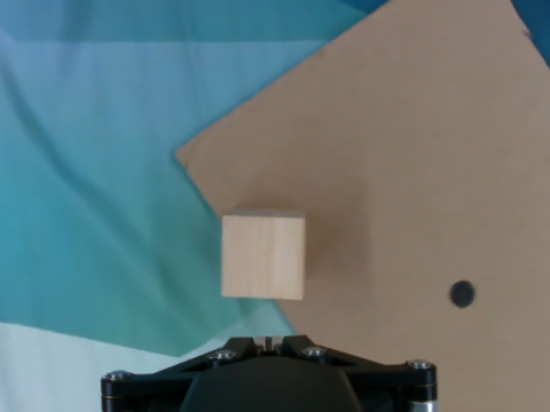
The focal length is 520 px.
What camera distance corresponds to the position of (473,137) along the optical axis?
412 millimetres

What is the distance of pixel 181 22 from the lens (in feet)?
1.375

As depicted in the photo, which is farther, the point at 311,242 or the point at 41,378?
the point at 41,378

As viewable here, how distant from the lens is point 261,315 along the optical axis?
1.432 feet

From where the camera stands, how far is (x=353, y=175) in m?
0.418

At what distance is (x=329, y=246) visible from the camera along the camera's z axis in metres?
0.424

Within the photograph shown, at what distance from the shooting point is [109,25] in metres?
0.421

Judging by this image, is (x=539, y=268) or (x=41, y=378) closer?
(x=539, y=268)

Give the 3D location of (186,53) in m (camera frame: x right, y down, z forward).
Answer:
(-0.072, -0.124, 0.421)

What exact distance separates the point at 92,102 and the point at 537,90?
356mm

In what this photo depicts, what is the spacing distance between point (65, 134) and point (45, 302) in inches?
5.73

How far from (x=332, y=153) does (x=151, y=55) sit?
16.7 cm

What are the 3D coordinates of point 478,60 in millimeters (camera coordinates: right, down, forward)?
(159, -114, 408)

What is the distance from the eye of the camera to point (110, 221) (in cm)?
43.7

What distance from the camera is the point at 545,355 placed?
16.58 inches

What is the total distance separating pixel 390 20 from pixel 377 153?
0.342 feet

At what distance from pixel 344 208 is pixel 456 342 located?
14.3cm

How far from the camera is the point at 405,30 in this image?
40.9 centimetres

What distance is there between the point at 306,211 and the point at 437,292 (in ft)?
0.411

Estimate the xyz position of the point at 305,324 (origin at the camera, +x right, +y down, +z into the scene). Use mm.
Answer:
(25, 99, 431)

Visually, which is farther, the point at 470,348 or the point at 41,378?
the point at 41,378
